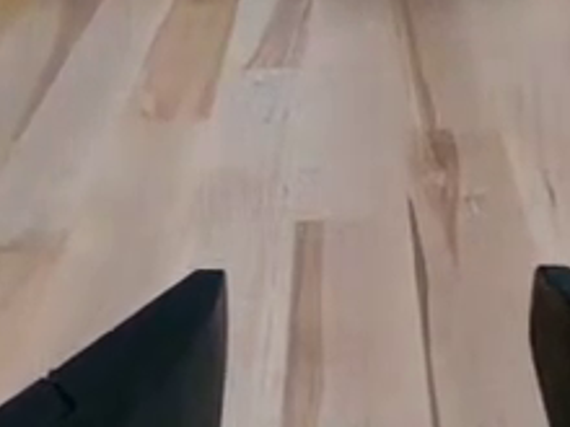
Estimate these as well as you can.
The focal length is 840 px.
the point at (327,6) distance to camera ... 48.8 cm
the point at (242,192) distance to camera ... 34.4 cm
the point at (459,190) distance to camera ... 33.3 cm
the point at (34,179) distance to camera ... 36.2 cm
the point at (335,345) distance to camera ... 27.3 cm
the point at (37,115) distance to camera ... 40.9 cm
